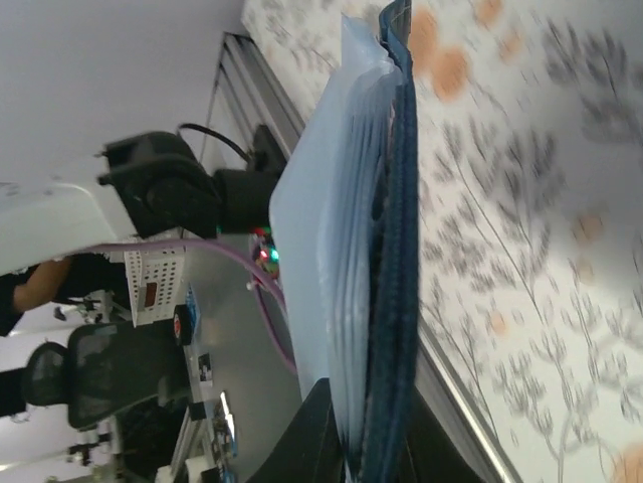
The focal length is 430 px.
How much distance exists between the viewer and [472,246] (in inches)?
8.99

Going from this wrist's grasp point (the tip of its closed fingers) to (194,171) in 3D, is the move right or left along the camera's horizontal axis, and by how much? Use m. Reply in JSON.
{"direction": "left", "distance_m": 0.113}

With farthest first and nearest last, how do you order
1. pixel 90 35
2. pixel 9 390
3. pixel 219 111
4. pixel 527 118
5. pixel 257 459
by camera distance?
pixel 9 390, pixel 219 111, pixel 90 35, pixel 257 459, pixel 527 118

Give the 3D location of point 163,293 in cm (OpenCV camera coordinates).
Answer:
(-31.3, 10.3, 89.1)

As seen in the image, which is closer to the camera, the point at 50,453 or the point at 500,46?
the point at 500,46

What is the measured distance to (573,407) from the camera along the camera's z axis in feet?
0.58

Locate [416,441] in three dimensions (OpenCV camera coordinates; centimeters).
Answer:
(1.4, 2.9, 6.2)

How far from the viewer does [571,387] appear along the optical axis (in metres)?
0.18

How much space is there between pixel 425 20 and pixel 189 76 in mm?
469

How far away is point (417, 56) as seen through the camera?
0.27m

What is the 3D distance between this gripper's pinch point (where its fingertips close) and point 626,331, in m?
0.13

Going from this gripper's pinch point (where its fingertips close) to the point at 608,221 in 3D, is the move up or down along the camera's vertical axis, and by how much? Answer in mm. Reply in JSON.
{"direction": "up", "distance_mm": 43}

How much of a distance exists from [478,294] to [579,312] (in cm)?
5.6

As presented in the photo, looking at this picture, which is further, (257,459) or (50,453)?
(50,453)

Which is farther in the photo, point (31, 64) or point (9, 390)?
point (9, 390)

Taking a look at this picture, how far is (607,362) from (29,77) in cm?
68.0

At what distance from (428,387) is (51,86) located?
60.1cm

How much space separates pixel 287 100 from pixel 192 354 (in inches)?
21.86

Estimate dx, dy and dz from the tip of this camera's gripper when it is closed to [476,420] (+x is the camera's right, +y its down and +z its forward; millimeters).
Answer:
(74, 63, 133)

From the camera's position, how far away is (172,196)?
35.4cm

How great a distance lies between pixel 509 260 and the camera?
0.21 meters

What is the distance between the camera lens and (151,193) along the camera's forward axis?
13.67 inches

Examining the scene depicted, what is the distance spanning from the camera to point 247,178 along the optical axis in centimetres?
40.3

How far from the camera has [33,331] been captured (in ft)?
11.43

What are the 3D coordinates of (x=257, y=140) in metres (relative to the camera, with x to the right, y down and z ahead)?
(-0.069, -0.111, 0.482)

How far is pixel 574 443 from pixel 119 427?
3424 mm

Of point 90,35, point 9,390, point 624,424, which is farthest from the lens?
point 9,390
